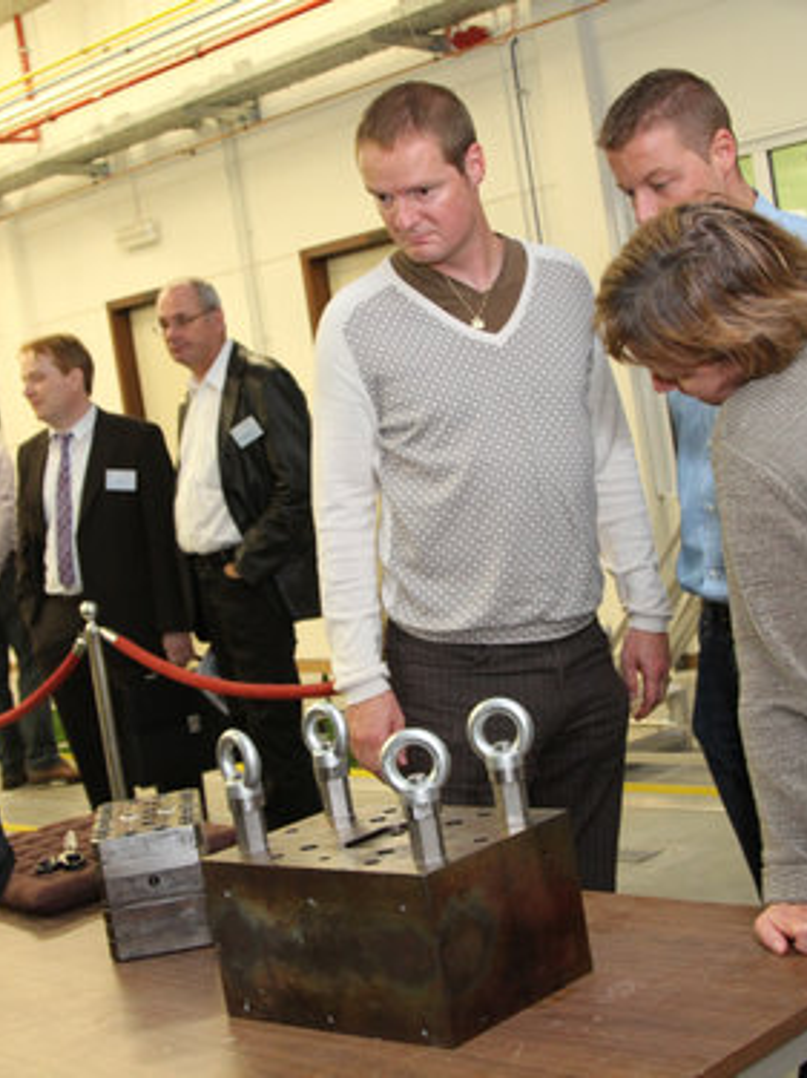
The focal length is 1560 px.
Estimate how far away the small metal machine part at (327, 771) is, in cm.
192.4
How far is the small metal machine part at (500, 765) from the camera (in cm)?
177.0
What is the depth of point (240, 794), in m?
1.888
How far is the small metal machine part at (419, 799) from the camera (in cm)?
167.4
